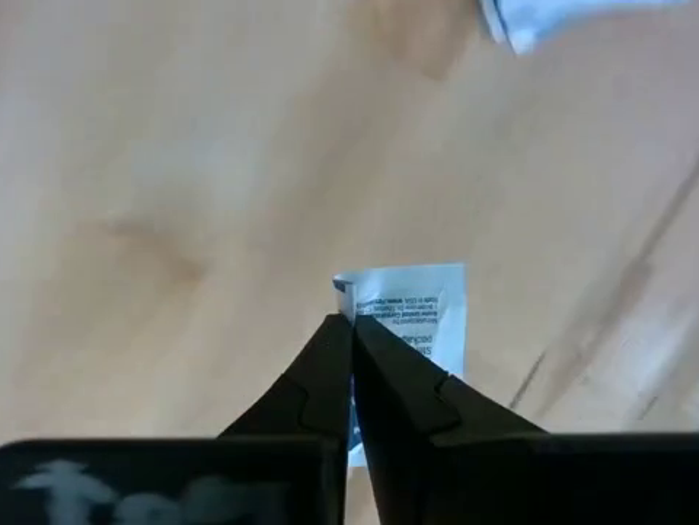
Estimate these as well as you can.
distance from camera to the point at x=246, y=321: 16.6 cm.
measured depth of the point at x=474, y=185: 16.6 cm.
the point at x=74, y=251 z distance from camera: 15.1 cm.
